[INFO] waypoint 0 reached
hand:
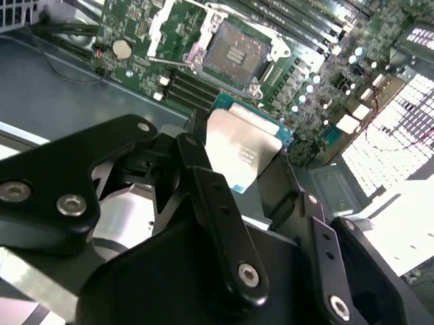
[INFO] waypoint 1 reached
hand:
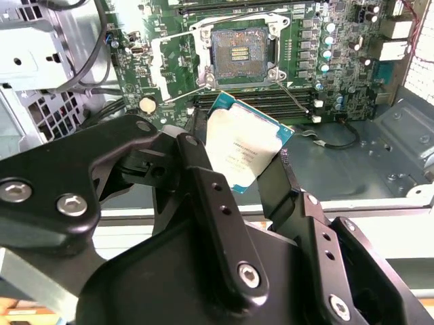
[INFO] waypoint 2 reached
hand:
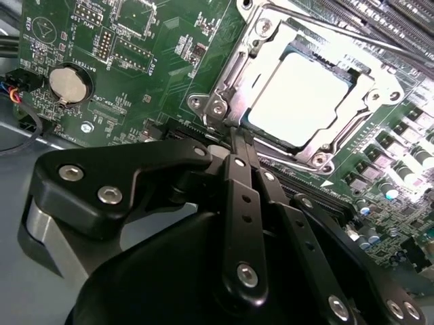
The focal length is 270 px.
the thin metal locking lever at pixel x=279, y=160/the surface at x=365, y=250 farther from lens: the surface at x=365, y=250
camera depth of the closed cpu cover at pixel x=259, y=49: 13.1 cm
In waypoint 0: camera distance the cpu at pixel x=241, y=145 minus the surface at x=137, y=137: 5.0 cm
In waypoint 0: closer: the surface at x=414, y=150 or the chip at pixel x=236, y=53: the surface at x=414, y=150
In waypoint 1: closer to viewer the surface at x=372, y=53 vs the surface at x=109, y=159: the surface at x=109, y=159
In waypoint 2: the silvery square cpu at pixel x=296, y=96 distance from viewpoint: 14.0 cm
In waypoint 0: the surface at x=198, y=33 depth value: 28.2 cm
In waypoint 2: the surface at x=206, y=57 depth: 13.9 cm
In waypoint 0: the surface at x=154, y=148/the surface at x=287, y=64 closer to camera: the surface at x=154, y=148
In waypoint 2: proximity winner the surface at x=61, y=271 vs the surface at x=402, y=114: the surface at x=61, y=271
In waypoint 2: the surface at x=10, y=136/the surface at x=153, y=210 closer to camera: the surface at x=153, y=210
